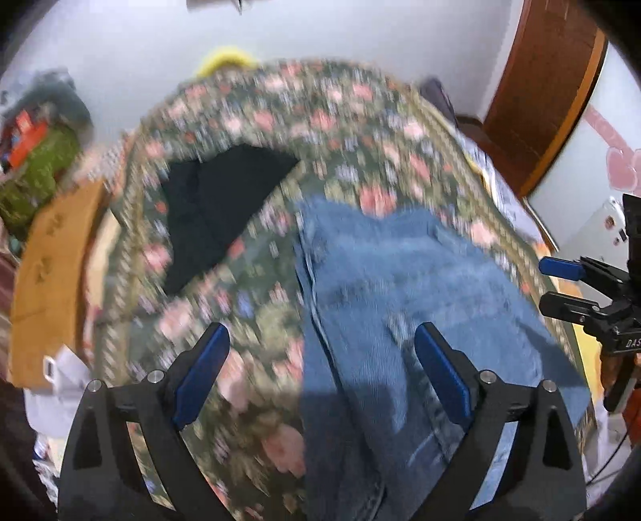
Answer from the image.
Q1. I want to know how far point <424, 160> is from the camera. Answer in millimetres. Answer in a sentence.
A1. In this image, the depth of point <424, 160> is roughly 417 mm.

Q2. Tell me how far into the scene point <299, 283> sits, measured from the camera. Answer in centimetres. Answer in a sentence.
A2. The range from the camera to point <299, 283> is 22.3 cm.

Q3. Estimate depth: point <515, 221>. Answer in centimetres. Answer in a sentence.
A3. The distance between the lens and point <515, 221> is 39.0 cm.

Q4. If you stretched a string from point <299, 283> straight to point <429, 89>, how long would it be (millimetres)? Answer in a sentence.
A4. Taking depth into account, point <299, 283> and point <429, 89> are 1728 mm apart.

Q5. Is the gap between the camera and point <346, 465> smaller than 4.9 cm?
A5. No.

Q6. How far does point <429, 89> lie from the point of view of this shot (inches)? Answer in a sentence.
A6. The estimated depth of point <429, 89> from the camera is 49.6 in.

